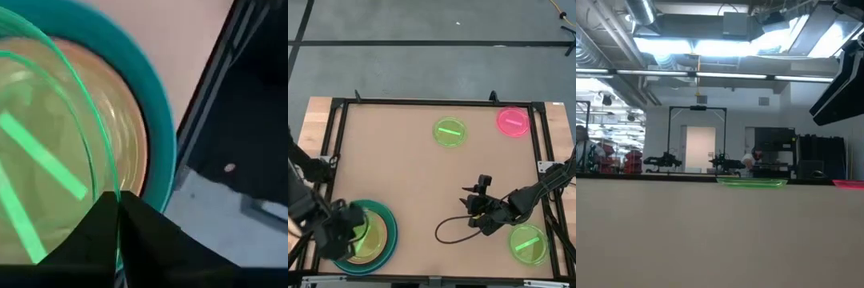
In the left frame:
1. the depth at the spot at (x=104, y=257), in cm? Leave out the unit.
5.9
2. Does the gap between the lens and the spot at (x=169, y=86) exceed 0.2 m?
Yes
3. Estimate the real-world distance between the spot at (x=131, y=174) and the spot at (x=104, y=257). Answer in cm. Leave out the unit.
22.1
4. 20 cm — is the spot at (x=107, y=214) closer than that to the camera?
Yes
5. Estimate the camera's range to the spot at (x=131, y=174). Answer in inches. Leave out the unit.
11.0
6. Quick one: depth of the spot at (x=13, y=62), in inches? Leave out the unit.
8.9
